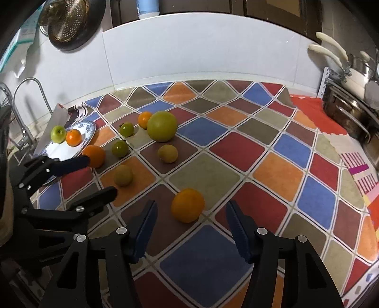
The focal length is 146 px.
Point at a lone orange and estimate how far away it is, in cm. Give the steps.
Location: (187, 205)
Edge pixels: (178, 220), (197, 190)
Size in the image = sqrt((197 - 178)^2 + (220 - 190)^2) = 36 px
Physical size ≈ 3.6 cm
Distance = focal length * physical size / size in the image = 146 * 3.6 / 36 = 14.6 cm
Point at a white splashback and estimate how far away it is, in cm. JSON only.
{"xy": [201, 52], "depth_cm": 30.8}
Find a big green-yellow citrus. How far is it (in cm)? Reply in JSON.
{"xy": [162, 126], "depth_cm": 21.1}
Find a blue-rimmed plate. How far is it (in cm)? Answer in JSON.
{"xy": [88, 129], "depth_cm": 28.1}
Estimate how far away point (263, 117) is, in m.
0.285
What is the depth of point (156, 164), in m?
0.205
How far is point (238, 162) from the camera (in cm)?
20.1
